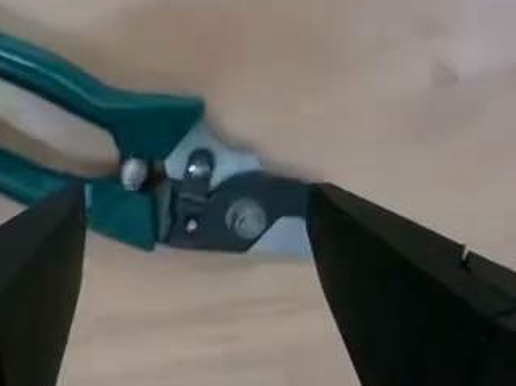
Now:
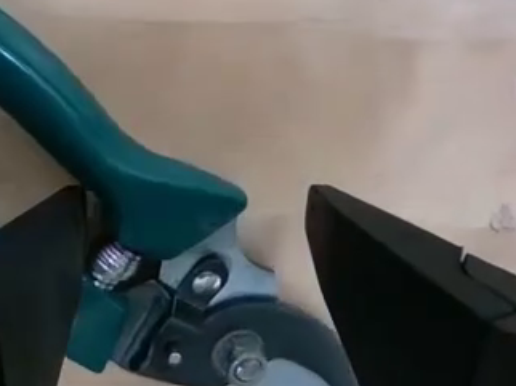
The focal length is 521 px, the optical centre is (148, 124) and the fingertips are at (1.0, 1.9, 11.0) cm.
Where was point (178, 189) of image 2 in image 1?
[149, 109]
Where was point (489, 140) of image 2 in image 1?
[400, 14]
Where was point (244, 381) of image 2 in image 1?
[251, 234]
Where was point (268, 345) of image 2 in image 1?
[263, 204]
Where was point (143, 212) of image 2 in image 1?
[131, 132]
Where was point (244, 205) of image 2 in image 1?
[199, 108]
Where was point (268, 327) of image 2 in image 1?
[259, 191]
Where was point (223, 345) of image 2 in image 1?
[225, 211]
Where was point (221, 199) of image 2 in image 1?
[183, 109]
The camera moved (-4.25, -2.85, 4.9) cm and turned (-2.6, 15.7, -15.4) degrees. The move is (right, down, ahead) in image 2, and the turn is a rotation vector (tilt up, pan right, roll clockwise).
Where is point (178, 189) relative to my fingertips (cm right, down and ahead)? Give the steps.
Same point in image 1: (149, 109)
Lens distortion: small
Without the rotation = (149, 109) rotated by (2.6, -15.7, 15.4) degrees = (12, 66)
Disparity in x = 12 - 178 = -166 px
Pixels from centre = 12 - 148 = -136 px
Depth = (focal length * move right - pixels from centre * move ahead) / disparity = (521 * (-4.25) - (-136) * 4.9) / (-166) = (-2214.25 - (-666.4)) / (-166) = -1547.85 / (-166) = 9.3 cm
Right of the camera = (x - centre x) * depth / focal length = (178 - 148) * 9.3 / 521 = 0.5 cm
Down from the camera = (y - centre y) * depth / focal length = (189 - 124) * 9.3 / 521 = 1.2 cm
From the fingertips = (right, down, depth) - fingertips = (0.5, 1.2, 9.3) - (1.0, 1.9, 11.0) = (-0.5, -0.7, -1.7) cm
Between the fingers? maybe
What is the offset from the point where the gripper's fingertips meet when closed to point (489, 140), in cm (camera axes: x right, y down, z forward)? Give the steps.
Same point in image 1: (400, 14)
Lens distortion: small
Without the rotation = (400, 14) rotated by (2.6, -15.7, 15.4) degrees = (264, 48)
Disparity in x = 264 - 489 = -225 px
Pixels from centre = 264 - 148 = 116 px
Depth = (focal length * move right - pixels from centre * move ahead) / disparity = (521 * (-4.25) - 116 * 4.9) / (-225) = (-2214.25 - 568.4) / (-225) = -2782.65 / (-225) = 12.4 cm
Right of the camera = (x - centre x) * depth / focal length = (489 - 148) * 12.4 / 521 = 8.1 cm
Down from the camera = (y - centre y) * depth / focal length = (140 - 124) * 12.4 / 521 = 0.4 cm
From the fingertips = (right, down, depth) - fingertips = (8.1, 0.4, 12.4) - (1.0, 1.9, 11.0) = (7.1, -1.5, 1.4) cm
Between the fingers? no
